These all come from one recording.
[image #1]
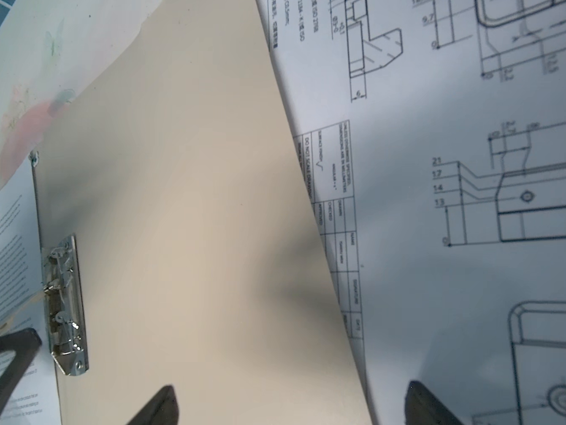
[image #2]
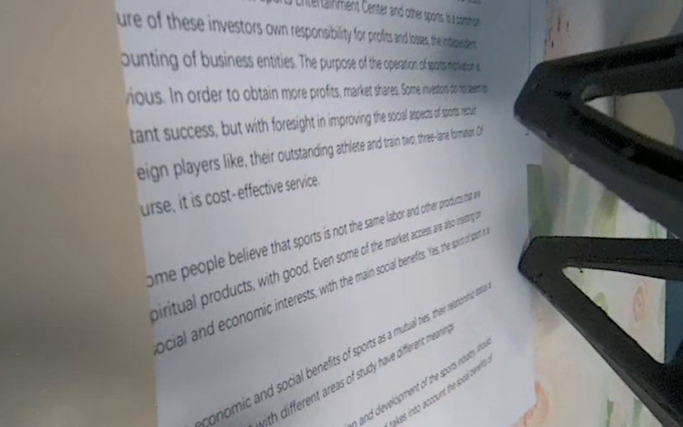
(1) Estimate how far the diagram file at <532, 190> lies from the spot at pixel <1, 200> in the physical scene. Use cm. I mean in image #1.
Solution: Looks like 46.1 cm.
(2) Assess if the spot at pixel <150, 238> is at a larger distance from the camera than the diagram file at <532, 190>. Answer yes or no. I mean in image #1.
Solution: yes
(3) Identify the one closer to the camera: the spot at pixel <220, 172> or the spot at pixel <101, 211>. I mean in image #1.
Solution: The spot at pixel <220, 172> is in front.
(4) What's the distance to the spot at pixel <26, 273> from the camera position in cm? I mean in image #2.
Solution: Its depth is about 8.8 cm.
